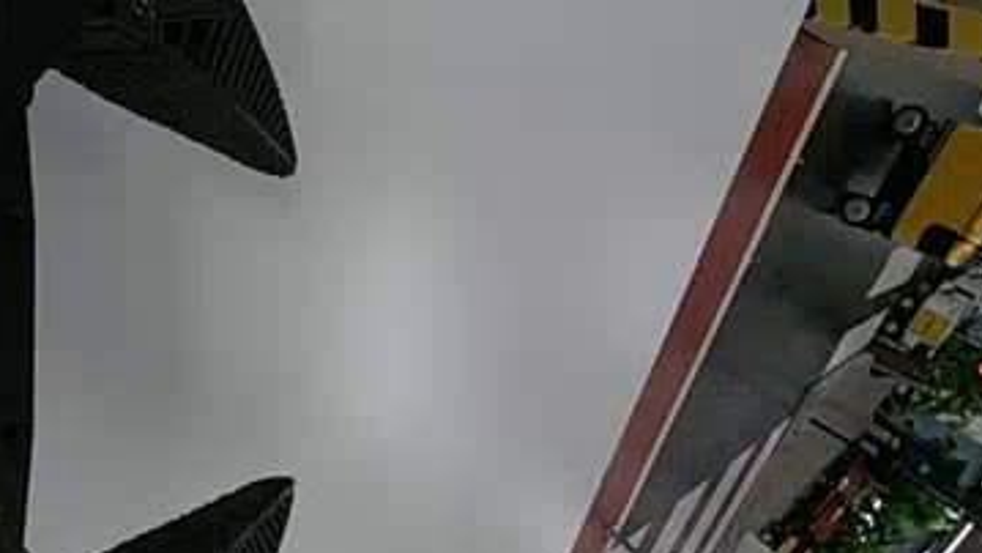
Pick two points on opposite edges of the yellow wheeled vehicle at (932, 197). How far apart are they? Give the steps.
True size ≈ 68.6 cm
Edges: (912, 247), (962, 125)
Size in the image = √((962 − 912)² + (247 − 125)²) = 132 px
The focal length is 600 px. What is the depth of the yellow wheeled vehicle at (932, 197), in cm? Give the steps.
Distance from the camera = focal length × true size ÷ size in the image = 600 × 68.6 ÷ 132 = 311.8 cm
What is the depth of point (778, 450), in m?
5.686
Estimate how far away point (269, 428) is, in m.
0.268
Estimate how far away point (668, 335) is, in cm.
273.9
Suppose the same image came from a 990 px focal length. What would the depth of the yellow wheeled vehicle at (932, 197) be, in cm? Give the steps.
Distance from the camera = focal length × true size ÷ size in the image = 990 × 68.6 ÷ 132 = 514.5 cm
